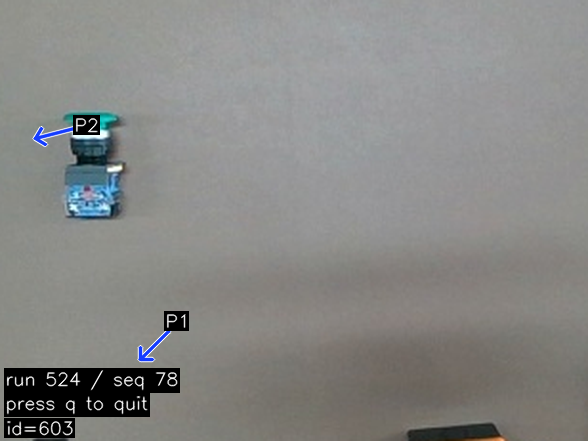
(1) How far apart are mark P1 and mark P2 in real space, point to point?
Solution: Estimated: 19.3 centimeters.
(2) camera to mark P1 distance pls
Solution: The camera is 60.3 centimeters from mark P1.
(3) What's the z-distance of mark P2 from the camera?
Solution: Estimated at 58.9 centimeters.
